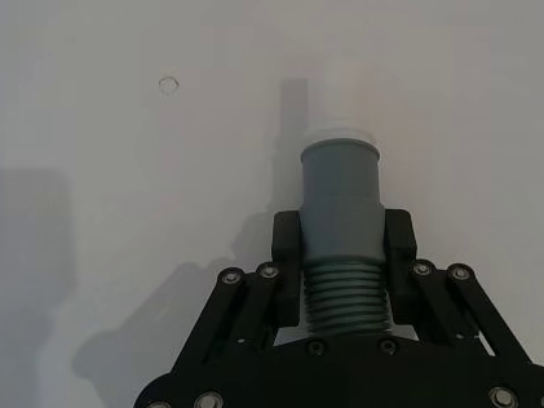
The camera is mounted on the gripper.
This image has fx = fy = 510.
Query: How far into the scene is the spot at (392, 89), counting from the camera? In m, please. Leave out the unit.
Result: 0.186
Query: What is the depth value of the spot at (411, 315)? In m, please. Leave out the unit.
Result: 0.148
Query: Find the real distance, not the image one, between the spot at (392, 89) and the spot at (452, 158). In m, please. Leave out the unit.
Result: 0.034
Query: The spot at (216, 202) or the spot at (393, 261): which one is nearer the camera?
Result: spot at (393, 261)
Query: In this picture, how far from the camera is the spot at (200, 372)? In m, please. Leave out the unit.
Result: 0.115
